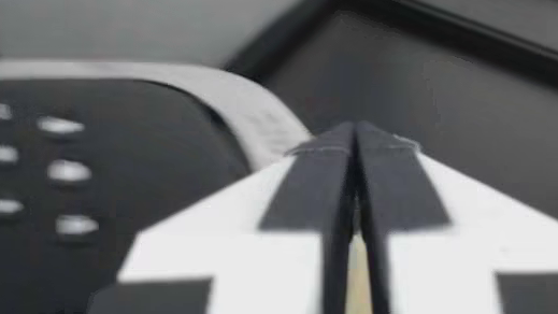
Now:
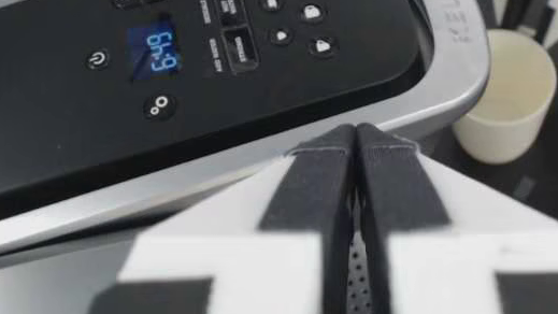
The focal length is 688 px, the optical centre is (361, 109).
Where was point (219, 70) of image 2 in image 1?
out of view
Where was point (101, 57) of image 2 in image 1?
out of view
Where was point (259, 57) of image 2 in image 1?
out of view
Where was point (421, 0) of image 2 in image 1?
hidden
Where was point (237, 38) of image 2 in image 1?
out of view
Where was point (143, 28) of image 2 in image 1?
out of view
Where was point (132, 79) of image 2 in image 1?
out of view
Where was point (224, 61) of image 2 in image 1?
out of view
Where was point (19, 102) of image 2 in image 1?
out of view
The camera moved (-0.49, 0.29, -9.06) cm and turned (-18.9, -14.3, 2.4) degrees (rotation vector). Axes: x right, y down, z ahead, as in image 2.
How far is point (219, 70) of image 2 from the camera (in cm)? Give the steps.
In image 1: out of view, so can't triangulate
Estimated depth ≈ 24.0 cm
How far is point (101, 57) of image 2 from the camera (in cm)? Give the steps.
In image 1: out of view, so can't triangulate
Estimated depth ≈ 24.2 cm
